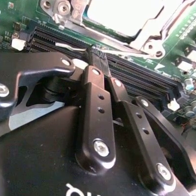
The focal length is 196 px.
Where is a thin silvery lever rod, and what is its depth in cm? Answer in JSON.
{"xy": [68, 46], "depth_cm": 15.7}
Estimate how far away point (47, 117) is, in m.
0.07
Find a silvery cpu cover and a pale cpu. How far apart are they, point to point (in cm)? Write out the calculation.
Silvery cpu cover: pixel (146, 39), depth ≈ 14.1 cm
Pale cpu: pixel (121, 14), depth ≈ 12.8 cm
Offset across the image ≈ 2.4 cm
Depth offset = 14.1 - 12.8 = 1.3 cm
Straight-line distance = √(offset across the image² + depth offset²) = √(2.4² + 1.3²) = 2.7 cm
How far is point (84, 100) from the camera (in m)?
0.09
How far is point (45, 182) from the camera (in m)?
0.05
